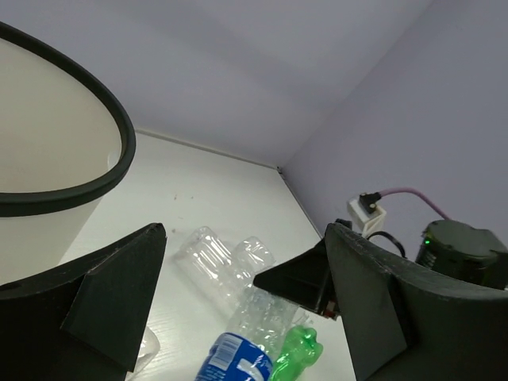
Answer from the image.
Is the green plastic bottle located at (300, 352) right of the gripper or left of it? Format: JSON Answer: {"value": "right"}
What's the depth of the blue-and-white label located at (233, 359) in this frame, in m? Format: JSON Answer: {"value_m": 0.287}
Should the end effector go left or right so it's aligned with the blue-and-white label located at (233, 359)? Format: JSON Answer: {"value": "left"}
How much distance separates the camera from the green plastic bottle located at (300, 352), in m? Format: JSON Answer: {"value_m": 0.474}
